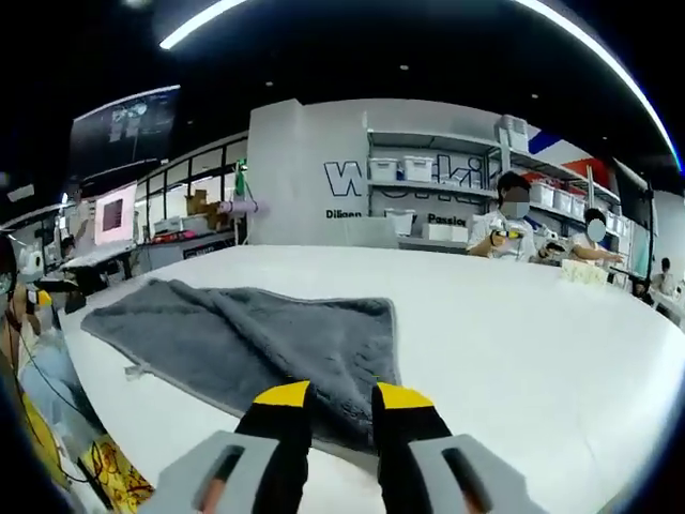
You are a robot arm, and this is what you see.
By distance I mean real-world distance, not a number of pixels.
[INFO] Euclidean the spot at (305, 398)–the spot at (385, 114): 3.11 metres.
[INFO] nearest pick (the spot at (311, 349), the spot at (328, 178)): The spot at (311, 349).
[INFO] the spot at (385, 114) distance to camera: 2.31 metres.
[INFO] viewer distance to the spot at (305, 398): 0.09 metres.
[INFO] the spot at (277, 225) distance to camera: 2.83 metres.
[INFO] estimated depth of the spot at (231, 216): 2.51 metres.
